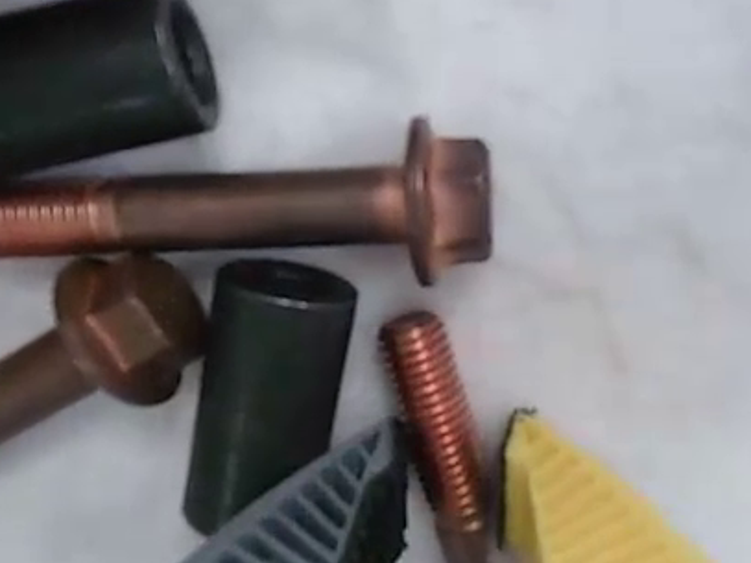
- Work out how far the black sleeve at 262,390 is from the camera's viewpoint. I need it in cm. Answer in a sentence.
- The z-distance from the camera to the black sleeve at 262,390 is 10.2 cm.
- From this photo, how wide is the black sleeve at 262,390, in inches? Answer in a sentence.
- The span of the black sleeve at 262,390 from edge to edge is 0.7 in.
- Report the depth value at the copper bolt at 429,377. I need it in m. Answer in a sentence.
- The distance from the camera to the copper bolt at 429,377 is 0.113 m.
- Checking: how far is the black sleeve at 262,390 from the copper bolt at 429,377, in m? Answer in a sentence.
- The segment joining the black sleeve at 262,390 and the copper bolt at 429,377 has a length of 0.023 m.
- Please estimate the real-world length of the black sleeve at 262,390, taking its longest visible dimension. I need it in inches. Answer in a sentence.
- Measured along its longest side, the black sleeve at 262,390 is about 1.2 in.
